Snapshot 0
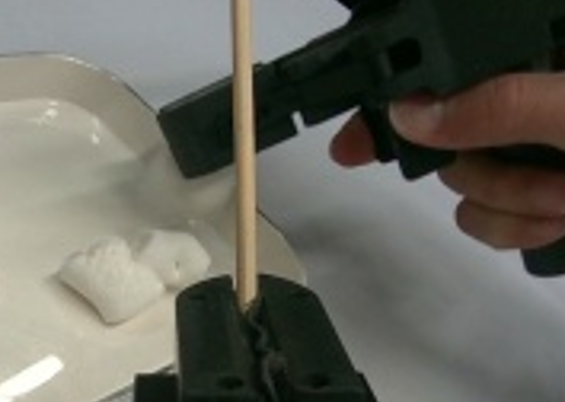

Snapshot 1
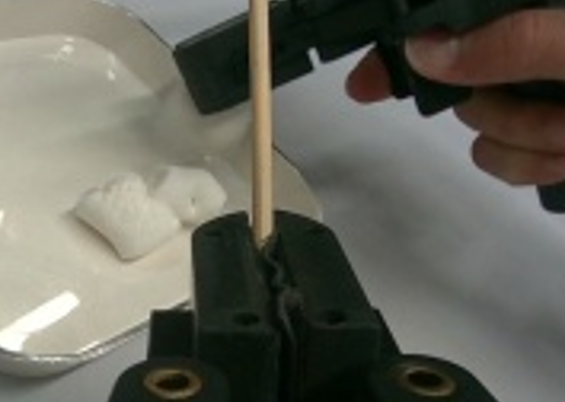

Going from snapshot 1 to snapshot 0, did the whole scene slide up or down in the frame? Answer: Down.
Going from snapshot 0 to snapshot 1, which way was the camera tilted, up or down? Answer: Down.
